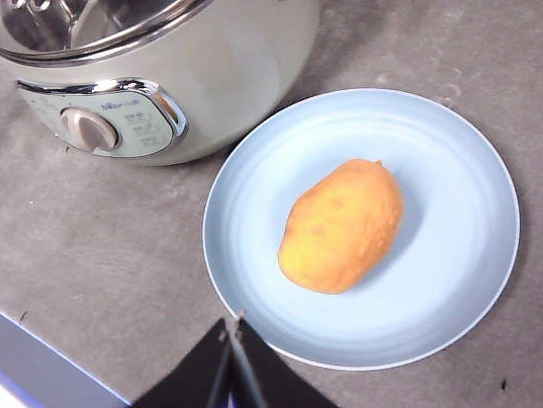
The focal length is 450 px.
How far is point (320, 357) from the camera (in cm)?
28.4
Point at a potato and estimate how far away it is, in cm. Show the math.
Location: (343, 224)
Endpoints: (287, 278), (394, 177)
Span in pixels = sqrt((394 - 287)**2 + (278 - 177)**2) = 147 px
True span ~ 9.1 cm
Distance from the camera = focal length * true span / span in pixels = 450 * 9.1 / 147 = 27.9 cm
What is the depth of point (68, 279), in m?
0.380
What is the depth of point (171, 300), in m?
0.346
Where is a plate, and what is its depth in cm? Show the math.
Location: (445, 294)
Endpoints: (254, 130), (472, 327)
Span in pixels = sqrt((472 - 254)**2 + (327 - 130)**2) = 294 px
True span ~ 20.0 cm
Distance from the camera = focal length * true span / span in pixels = 450 * 20.0 / 294 = 30.6 cm
